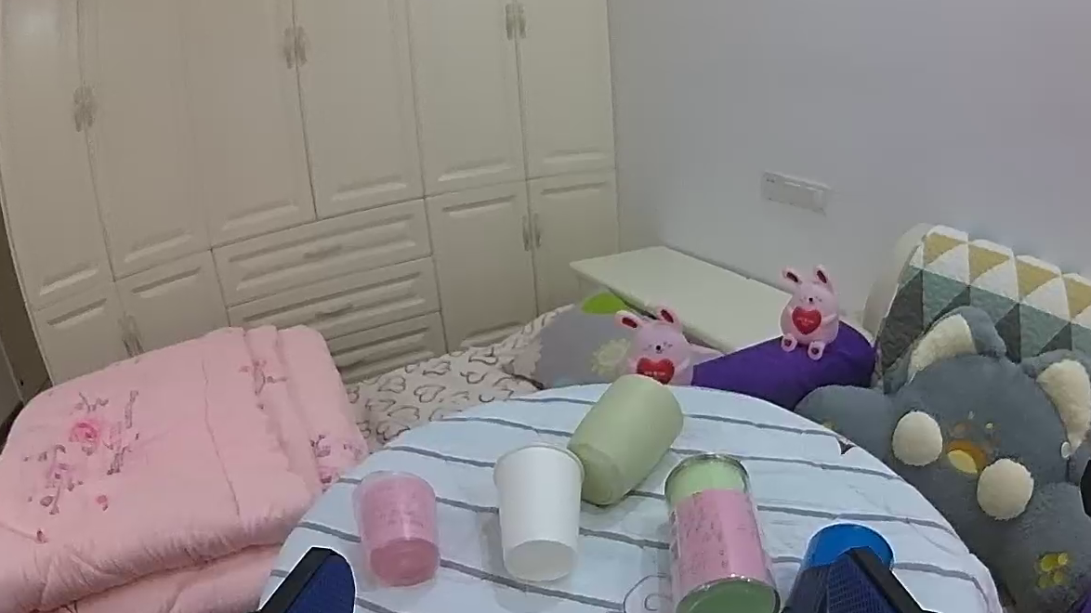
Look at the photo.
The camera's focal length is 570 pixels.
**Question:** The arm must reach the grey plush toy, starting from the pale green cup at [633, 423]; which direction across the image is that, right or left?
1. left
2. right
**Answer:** 2

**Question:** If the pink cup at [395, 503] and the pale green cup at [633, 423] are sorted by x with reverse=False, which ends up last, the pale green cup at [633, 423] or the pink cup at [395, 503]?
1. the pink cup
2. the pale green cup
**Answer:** 2

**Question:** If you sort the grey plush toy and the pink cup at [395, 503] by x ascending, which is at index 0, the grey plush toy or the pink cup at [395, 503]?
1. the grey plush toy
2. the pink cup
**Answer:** 2

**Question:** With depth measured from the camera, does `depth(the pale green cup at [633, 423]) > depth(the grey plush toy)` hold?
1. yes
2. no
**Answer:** 2

